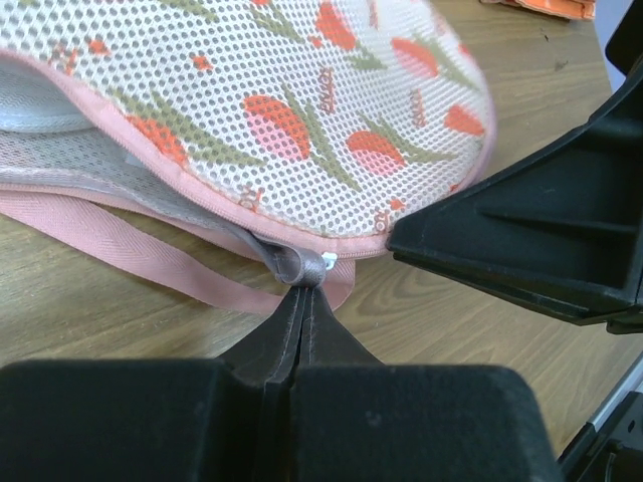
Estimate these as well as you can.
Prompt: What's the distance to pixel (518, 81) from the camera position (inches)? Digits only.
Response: 14.1

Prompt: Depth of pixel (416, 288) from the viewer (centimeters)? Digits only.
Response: 25.7

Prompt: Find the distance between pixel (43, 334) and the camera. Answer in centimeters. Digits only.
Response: 15.0

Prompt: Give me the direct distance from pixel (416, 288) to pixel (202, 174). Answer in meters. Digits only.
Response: 0.170

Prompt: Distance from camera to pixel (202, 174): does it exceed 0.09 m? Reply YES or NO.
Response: YES

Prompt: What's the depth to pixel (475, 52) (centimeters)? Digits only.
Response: 32.7

